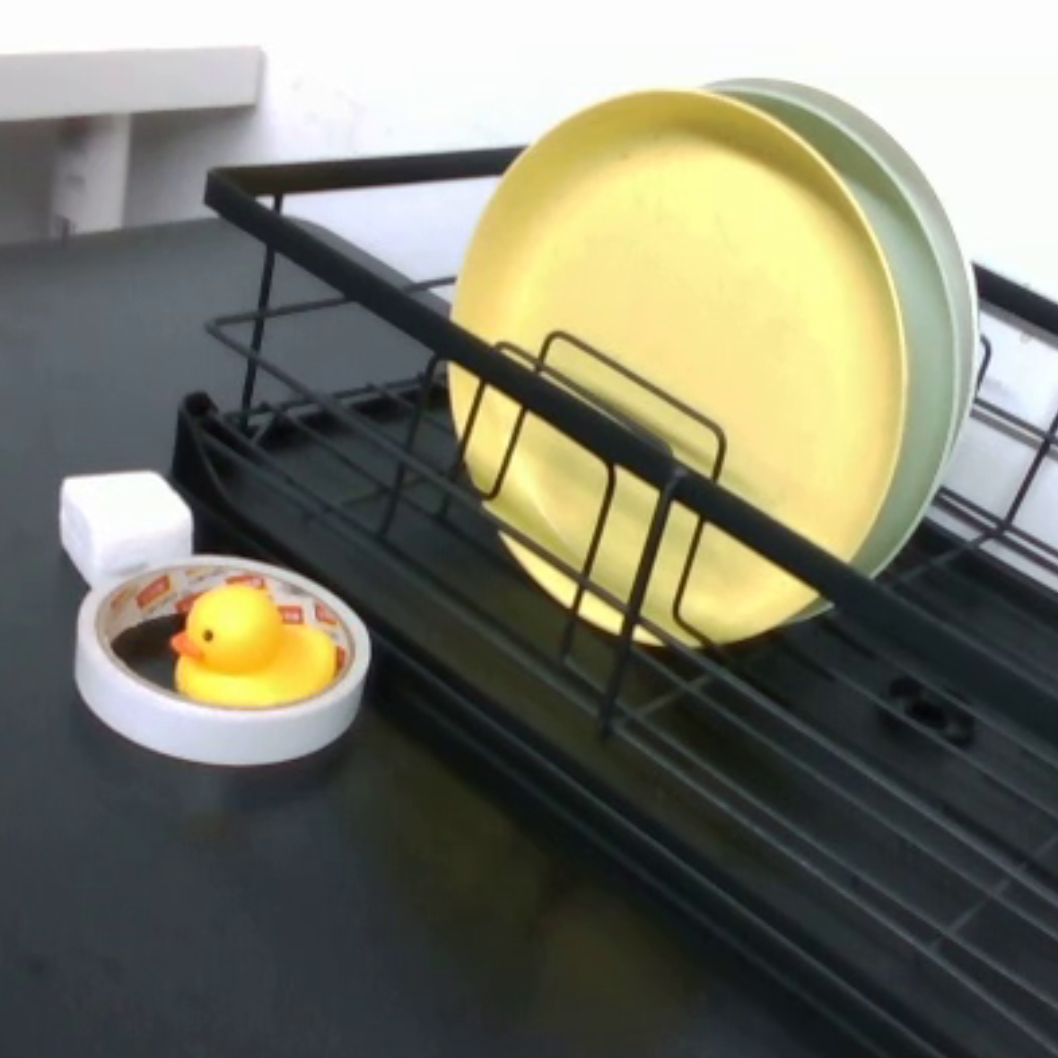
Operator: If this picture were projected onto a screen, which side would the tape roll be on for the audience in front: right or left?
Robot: left
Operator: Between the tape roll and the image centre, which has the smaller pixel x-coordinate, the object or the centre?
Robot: the object
